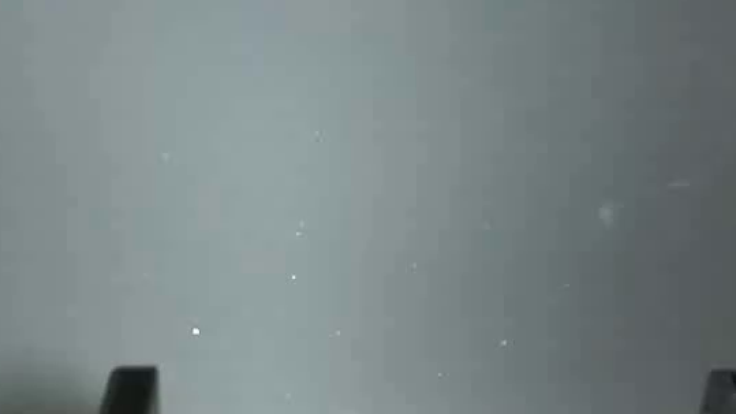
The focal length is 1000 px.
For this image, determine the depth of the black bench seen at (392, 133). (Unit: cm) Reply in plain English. As far as I can tell, the black bench seen at (392, 133) is 44.7 cm from the camera.
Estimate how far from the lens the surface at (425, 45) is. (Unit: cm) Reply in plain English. The depth of the surface at (425, 45) is 43.5 cm.
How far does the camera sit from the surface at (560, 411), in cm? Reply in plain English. From the lens, the surface at (560, 411) is about 49.2 cm away.
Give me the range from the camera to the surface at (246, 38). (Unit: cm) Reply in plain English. The estimated depth of the surface at (246, 38) from the camera is 43.3 cm.
